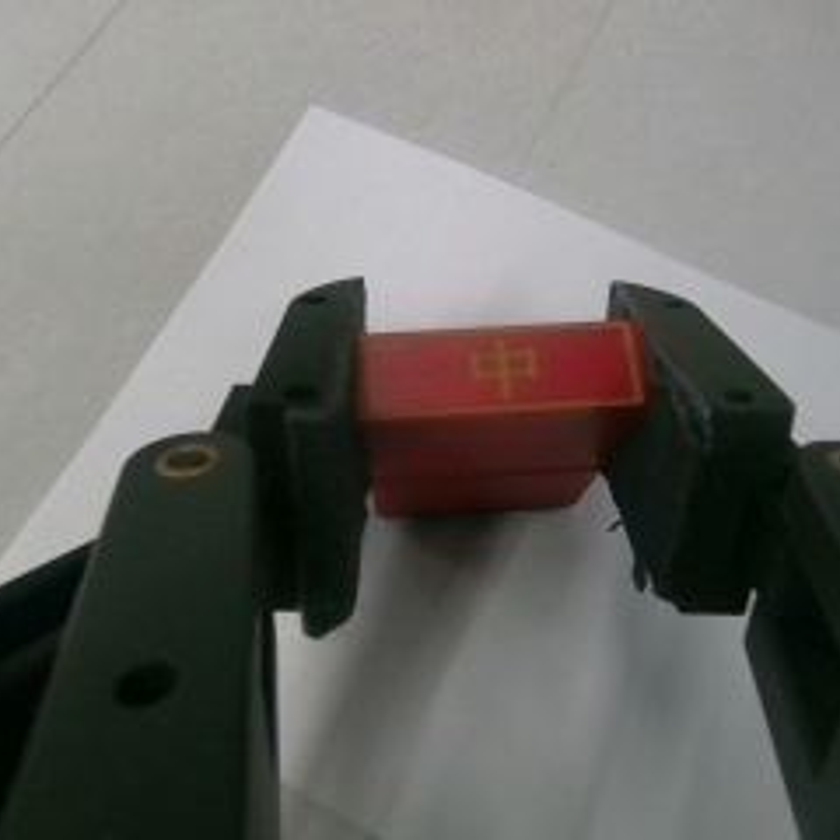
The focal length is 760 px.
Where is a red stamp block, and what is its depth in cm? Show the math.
Location: (498, 418)
Endpoints: (366, 425), (638, 411)
Span in pixels = √((638 - 366)² + (425 - 411)²) = 272 px
Real span ≈ 2.8 cm
Depth = focal length × real span / span in pixels = 760 × 2.8 / 272 = 7.8 cm
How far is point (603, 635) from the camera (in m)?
0.116
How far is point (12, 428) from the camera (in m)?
0.125
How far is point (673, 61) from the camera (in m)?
0.155
